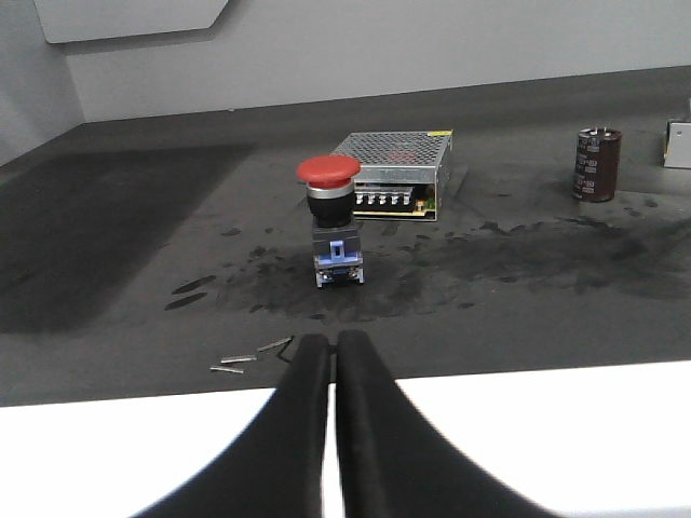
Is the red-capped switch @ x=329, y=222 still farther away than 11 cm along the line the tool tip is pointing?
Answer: Yes
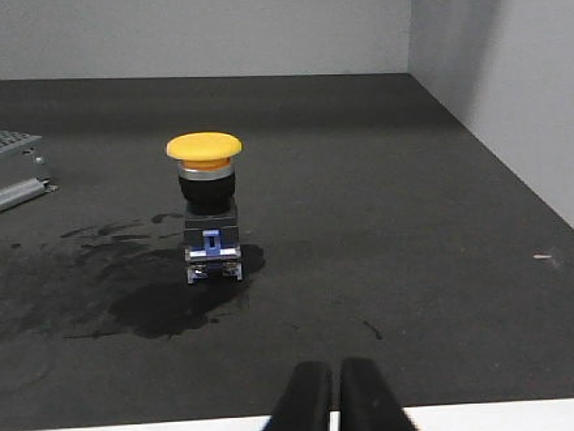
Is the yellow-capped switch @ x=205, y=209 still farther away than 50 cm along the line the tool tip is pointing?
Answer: No
